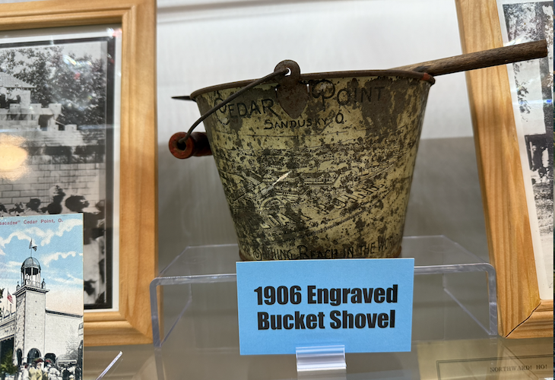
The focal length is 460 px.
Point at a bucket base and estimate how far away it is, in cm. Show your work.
Position in the image: (392, 256)
Opposite edges: (239, 256), (400, 254)
Size in the image = √((400 − 239)² + (256 − 254)²) = 161 px
True size ≈ 9.8 cm
Depth = focal length × true size / size in the image = 460 × 9.8 / 161 = 28.0 cm
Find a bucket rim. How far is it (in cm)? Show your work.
Position in the image: (325, 77)
Opposite edges: (190, 95), (429, 74)
Size in the image = √((429 − 190)² + (95 − 74)²) = 240 px
True size ≈ 12.4 cm
Depth = focal length × true size / size in the image = 460 × 12.4 / 240 = 23.8 cm
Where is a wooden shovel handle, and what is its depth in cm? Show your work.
Position in the image: (481, 59)
Opposite edges: (394, 68), (547, 47)
Size in the image = √((547 − 394)² + (68 − 47)²) = 154 px
True size ≈ 8.4 cm
Depth = focal length × true size / size in the image = 460 × 8.4 / 154 = 25.1 cm
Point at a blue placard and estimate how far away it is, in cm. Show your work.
Position in the image: (325, 305)
Opposite edges: (238, 307), (411, 302)
Size in the image = √((411 − 238)² + (307 − 302)²) = 173 px
True size ≈ 9.2 cm
Depth = focal length × true size / size in the image = 460 × 9.2 / 173 = 24.5 cm
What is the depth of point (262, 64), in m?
0.366
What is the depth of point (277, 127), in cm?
23.7
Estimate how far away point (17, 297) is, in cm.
23.6
